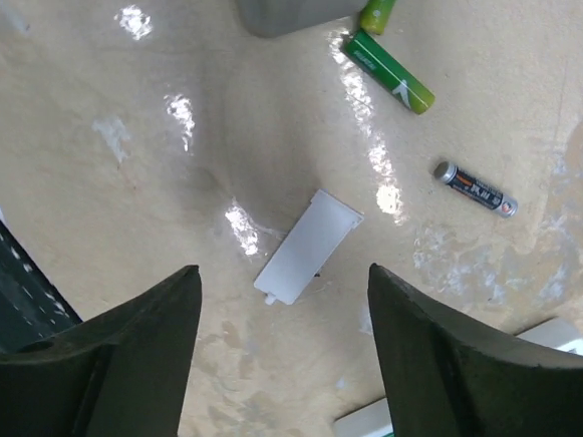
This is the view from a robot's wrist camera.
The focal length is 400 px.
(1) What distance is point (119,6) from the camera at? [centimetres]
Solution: Approximately 15.1 cm
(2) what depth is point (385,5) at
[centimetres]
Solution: Approximately 15.0 cm
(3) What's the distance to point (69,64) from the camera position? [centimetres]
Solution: Approximately 15.8 cm
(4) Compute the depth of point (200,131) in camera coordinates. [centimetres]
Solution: Approximately 17.2 cm
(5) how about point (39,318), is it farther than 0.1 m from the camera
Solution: Yep
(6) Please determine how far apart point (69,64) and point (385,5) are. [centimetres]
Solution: Approximately 12.7 cm
